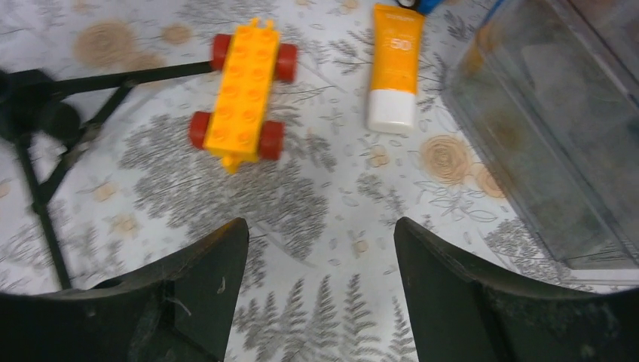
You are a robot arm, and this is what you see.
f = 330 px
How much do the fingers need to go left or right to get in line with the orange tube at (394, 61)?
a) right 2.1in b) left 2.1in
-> a
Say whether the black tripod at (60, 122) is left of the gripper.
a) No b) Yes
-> b
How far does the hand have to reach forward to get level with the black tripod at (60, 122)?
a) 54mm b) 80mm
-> a
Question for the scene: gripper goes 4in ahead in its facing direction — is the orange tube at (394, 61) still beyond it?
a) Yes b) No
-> a
